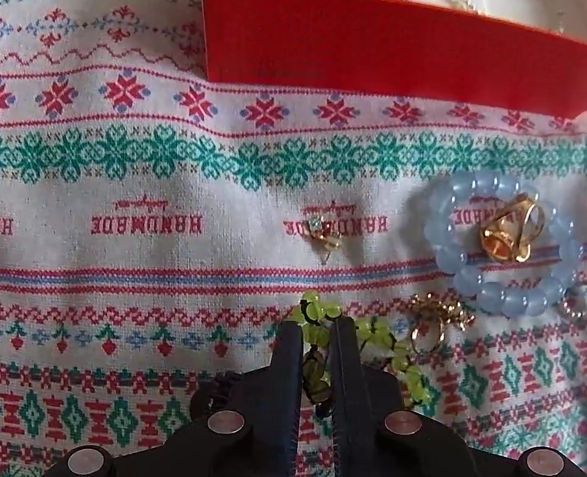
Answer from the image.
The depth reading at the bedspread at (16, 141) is 141 mm.
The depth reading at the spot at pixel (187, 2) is 170 mm.
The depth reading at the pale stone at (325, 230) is 161 mm.
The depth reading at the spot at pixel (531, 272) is 166 mm.
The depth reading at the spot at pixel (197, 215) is 150 mm.
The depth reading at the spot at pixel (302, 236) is 160 mm.
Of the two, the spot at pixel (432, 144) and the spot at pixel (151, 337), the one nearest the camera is the spot at pixel (151, 337).
